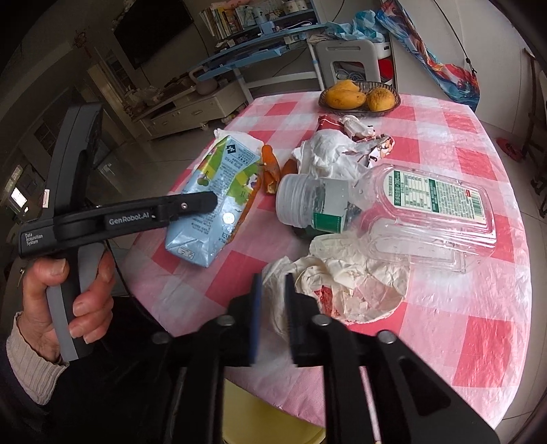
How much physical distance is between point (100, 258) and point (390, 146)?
0.272 m

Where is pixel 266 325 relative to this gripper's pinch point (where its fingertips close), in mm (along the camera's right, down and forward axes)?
(-7, 39, 23)

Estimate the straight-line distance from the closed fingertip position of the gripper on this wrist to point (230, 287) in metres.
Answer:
0.070

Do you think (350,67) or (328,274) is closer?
(328,274)

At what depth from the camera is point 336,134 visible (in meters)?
0.193

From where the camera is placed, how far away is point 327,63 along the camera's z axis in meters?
0.851

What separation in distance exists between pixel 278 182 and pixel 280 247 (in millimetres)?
75

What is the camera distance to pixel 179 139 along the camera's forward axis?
5.819ft

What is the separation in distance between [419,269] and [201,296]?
0.194 meters

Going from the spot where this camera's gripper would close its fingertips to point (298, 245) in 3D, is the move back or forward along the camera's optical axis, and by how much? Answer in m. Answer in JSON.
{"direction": "forward", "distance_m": 0.059}

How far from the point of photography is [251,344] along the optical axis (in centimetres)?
6.9

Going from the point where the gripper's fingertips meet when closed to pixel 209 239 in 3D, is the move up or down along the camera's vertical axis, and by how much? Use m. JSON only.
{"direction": "up", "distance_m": 0.028}

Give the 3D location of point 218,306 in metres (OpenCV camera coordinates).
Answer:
(-0.049, 0.069, 0.176)

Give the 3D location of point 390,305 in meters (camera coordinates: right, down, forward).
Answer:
(0.075, 0.049, 0.113)

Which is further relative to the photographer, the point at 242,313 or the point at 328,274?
the point at 328,274

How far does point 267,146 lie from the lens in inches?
10.33

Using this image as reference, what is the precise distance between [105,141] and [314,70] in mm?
4342

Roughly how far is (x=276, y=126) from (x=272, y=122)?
26mm

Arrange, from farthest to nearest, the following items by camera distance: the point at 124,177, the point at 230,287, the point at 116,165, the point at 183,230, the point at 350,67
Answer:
the point at 116,165, the point at 124,177, the point at 350,67, the point at 230,287, the point at 183,230

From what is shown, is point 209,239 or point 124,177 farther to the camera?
point 124,177

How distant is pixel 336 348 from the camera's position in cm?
6.2

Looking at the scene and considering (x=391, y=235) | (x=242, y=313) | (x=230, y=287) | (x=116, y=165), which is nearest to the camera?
(x=242, y=313)

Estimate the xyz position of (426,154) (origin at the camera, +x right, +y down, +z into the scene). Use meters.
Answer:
(0.187, -0.091, 0.194)

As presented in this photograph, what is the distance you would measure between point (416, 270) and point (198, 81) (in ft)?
5.483

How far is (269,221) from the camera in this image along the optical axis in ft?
0.706

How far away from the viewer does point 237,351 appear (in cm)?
6.6

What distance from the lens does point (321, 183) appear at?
0.138m
